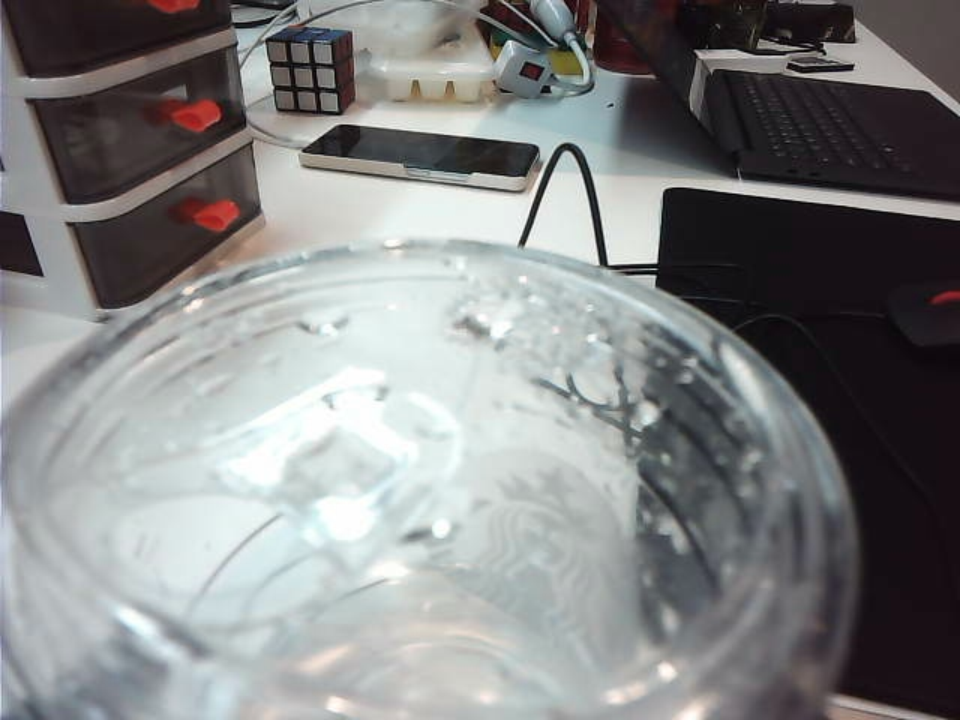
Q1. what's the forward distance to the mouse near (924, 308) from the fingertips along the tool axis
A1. Still 22.4 cm.

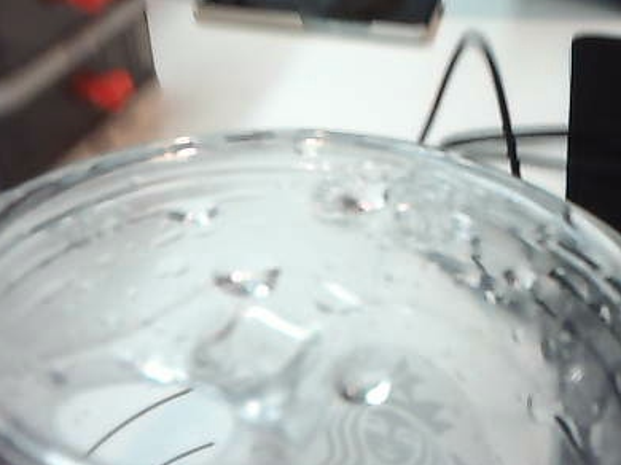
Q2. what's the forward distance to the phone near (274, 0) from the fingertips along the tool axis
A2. Still 42.1 cm.

